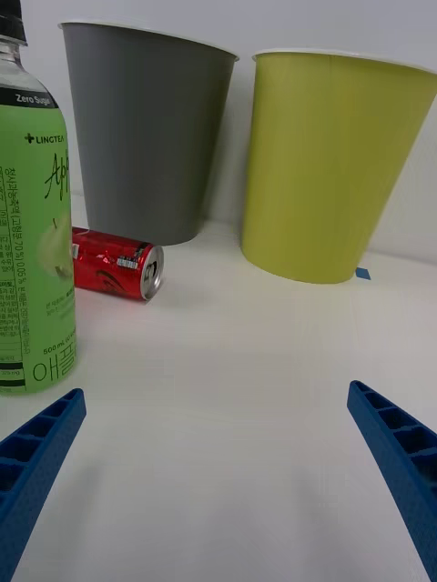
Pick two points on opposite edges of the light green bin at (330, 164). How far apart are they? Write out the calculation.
Physical span ≈ 23.3 cm
Edge pixels: (329, 282), (347, 56)
Span in the image = √((347 − 329)² + (282 − 56)²) = 227 px
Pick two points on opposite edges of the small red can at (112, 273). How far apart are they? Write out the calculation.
Physical span ≈ 5.4 cm
Edge pixels: (108, 294), (121, 237)
Span in the image = √((121 − 108)² + (294 − 237)²) = 58 px
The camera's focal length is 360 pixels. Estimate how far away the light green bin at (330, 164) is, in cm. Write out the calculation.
Distance = focal length × physical span / span in the image = 360 × 23.3 / 227 = 37.0 cm
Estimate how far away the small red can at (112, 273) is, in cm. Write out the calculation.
Distance = focal length × physical span / span in the image = 360 × 5.4 / 58 = 33.5 cm
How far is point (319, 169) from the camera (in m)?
0.364
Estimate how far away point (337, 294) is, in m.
0.414
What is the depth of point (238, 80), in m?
0.490
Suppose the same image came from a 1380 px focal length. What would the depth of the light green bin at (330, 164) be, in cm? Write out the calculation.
Distance = focal length × physical span / span in the image = 1380 × 23.3 / 227 = 141.6 cm
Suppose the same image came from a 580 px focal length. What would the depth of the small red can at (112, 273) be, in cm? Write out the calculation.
Distance = focal length × physical span / span in the image = 580 × 5.4 / 58 = 54.0 cm
